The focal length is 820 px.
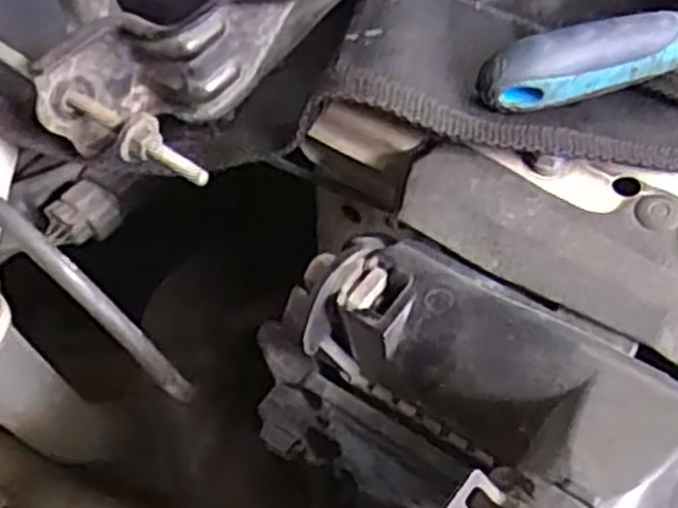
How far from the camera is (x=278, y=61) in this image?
0.311 metres

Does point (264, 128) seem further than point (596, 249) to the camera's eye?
Yes

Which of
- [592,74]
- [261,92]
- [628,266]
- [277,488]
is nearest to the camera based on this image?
[628,266]

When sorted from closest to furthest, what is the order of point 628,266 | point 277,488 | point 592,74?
point 628,266 → point 592,74 → point 277,488

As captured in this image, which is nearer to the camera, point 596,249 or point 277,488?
point 596,249

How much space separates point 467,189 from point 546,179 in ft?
0.099

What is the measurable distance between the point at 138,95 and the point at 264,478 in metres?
0.167

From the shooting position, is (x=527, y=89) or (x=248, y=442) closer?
(x=527, y=89)

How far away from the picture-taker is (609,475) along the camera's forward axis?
187mm

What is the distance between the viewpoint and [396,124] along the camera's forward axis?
296 millimetres

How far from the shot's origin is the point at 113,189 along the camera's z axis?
45.9 cm

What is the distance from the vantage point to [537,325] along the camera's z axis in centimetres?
22.4

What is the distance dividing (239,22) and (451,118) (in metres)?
0.083

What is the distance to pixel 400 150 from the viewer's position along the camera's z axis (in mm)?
295

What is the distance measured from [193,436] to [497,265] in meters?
0.193

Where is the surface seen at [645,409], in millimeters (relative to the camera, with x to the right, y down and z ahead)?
(79, 40, 201)

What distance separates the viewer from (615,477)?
0.187m

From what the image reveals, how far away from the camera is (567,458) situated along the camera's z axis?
190 mm

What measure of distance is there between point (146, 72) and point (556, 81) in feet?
0.466

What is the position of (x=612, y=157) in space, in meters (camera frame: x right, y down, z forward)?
(0.092, -0.033, 0.265)

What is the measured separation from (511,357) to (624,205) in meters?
0.077

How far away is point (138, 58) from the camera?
0.301 metres

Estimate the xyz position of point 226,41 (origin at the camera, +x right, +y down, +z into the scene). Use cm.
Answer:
(-3.7, -7.3, 29.7)
